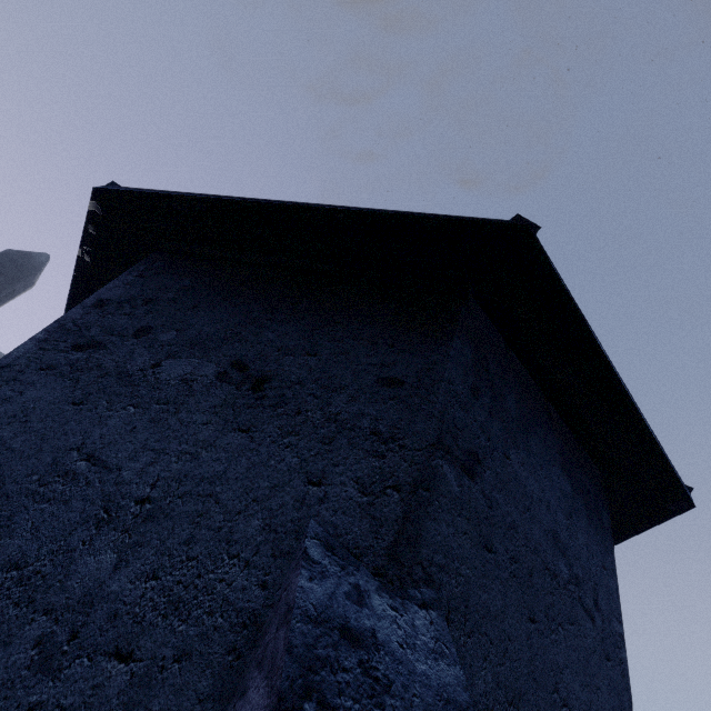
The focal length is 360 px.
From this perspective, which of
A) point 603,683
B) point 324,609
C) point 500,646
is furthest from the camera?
point 603,683

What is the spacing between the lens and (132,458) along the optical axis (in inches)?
81.8

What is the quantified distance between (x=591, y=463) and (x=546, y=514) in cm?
159

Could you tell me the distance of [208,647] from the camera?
1.43 metres

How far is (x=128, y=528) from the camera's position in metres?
1.79

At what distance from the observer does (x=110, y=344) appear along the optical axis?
2824mm

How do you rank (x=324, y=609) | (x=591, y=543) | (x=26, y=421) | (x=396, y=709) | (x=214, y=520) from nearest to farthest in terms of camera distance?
(x=396, y=709), (x=324, y=609), (x=214, y=520), (x=26, y=421), (x=591, y=543)

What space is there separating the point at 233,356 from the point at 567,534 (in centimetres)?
303

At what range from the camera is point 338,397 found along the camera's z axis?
2291 millimetres

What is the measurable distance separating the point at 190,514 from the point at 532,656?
83.8 inches

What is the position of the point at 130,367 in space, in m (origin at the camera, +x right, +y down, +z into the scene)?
(-1.66, 0.09, 2.63)

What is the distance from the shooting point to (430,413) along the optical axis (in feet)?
7.06

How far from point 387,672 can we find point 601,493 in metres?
3.73

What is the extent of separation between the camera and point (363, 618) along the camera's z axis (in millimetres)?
1315

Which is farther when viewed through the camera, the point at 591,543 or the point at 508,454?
the point at 591,543

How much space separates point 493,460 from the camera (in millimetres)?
2465

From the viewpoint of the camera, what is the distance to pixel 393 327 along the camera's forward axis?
2.74m

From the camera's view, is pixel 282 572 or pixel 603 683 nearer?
pixel 282 572

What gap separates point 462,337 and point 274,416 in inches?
58.8

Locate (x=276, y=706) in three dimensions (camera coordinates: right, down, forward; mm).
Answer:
(-203, 896, 909)

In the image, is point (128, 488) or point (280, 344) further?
point (280, 344)

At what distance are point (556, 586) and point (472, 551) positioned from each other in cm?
108

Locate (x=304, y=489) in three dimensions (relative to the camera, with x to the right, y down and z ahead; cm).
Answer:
(-27, 70, 187)
